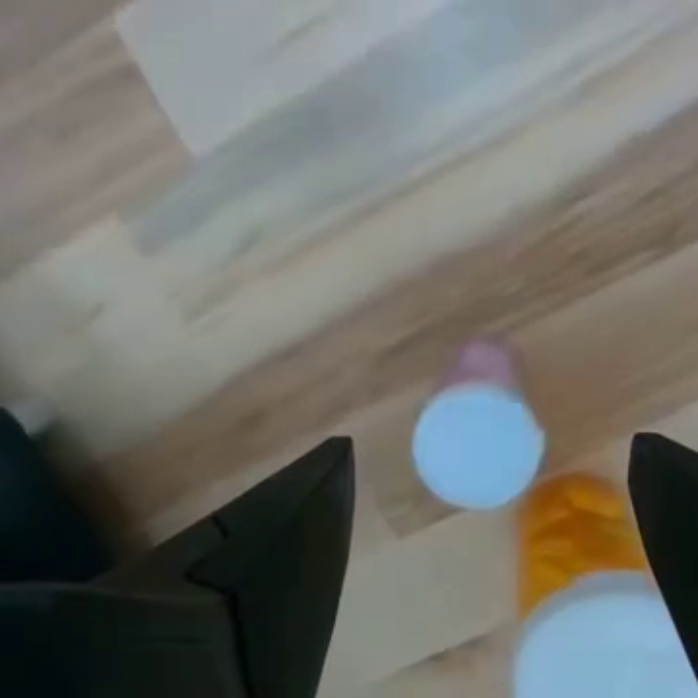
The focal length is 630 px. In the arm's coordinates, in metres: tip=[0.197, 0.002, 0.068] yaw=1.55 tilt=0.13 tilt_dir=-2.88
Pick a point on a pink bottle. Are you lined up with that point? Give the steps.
Pink bottle: pixel (475, 444)
Spot straight below the gripper: (487, 424)
Error right in the picture ≈ -0.002 m
Error up in the picture ≈ -0.004 m
Picture right, in the arm's axes = (cos(yaw), sin(yaw)) = (cos(1.55), sin(1.55)) = (0.021, 1.000)
Picture up, in the arm's axes = (-sin(yaw), cos(yaw)) = (-1.000, 0.021)
Move = error right * picture right + error up * picture up = -0.002 * (0.021, 1.000) + (-0.004) * (-1.000, 0.021) = (0.004, -0.002) m
New position = tip + move = (0.197, 0.002) + (0.004, -0.002) = (0.201, 0.000) m
Length of the move = sqrt(0.004^2 + (-0.002)^2) = 0.004 m
Lined up (within 0.02 m)? 0.004 < 0.02, so yes
